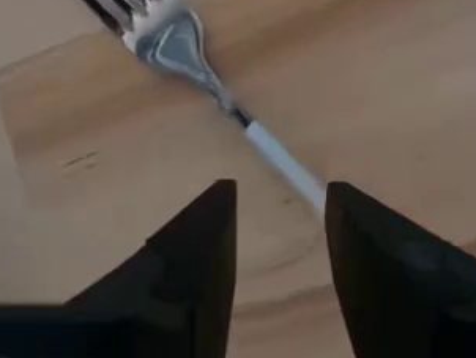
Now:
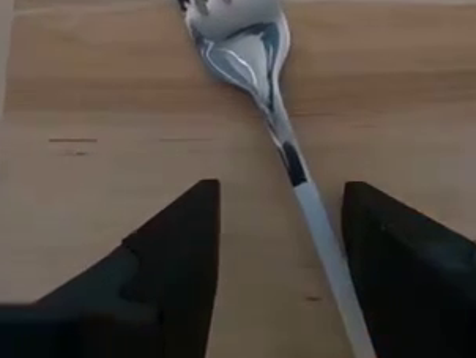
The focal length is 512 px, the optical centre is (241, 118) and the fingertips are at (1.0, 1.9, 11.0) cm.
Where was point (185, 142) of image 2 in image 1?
[158, 129]
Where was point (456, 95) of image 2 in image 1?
[334, 19]
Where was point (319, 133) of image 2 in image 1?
[248, 83]
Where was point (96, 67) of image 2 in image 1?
[72, 99]
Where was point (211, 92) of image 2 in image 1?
[164, 85]
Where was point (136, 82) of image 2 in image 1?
[106, 99]
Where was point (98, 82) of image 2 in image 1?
[78, 110]
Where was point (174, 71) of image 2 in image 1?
[129, 80]
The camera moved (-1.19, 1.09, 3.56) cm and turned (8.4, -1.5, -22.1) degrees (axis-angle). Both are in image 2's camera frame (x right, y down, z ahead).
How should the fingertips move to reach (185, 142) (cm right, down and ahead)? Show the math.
Same point in image 1: (158, 129)
Lens distortion: small
With the camera's turn undone = (158, 129) rotated by (-8.4, 1.5, 22.1) degrees = (158, 173)
Parallax in y = 173 - 142 = 31 px
Pixels from centre = 173 - 118 = 55 px
Depth = (focal length × move down - pixels from centre × move ahead) / parallax = (512 × 1.09 - 55 × 3.56) / 31 = (558.08 - 195.8) / 31 = 362.28 / 31 = 11.7 cm
Right of the camera = (x - centre x) × depth / focal length = (185 - 241) × 11.7 / 512 = -1.3 cm
Down from the camera = (y - centre y) × depth / focal length = (142 - 118) × 11.7 / 512 = 0.5 cm
From the fingertips = (right, down, depth) - fingertips = (-1.3, 0.5, 11.7) - (1.0, 1.9, 11.0) = (-2.3, -1.4, 0.7) cm
Between the fingers? maybe
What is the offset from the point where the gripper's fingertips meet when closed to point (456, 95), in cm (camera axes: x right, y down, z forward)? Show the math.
Same point in image 1: (334, 19)
Lens distortion: small
With the camera's turn undone = (334, 19) rotated by (-8.4, 1.5, 22.1) degrees = (362, 137)
Parallax in x = 362 - 456 = -94 px
Pixels from centre = 362 - 241 = 121 px
Depth = (focal length × move right - pixels from centre × move ahead) / parallax = (512 × (-1.19) - 121 × 3.56) / (-94) = (-609.28 - 430.76) / (-94) = -1040.04 / (-94) = 11.1 cm
Right of the camera = (x - centre x) × depth / focal length = (456 - 241) × 11.1 / 512 = 4.7 cm
Down from the camera = (y - centre y) × depth / focal length = (95 - 118) × 11.1 / 512 = -0.5 cm
From the fingertips = (right, down, depth) - fingertips = (4.7, -0.5, 11.1) - (1.0, 1.9, 11.0) = (3.7, -2.4, 0.1) cm
Between the fingers? no
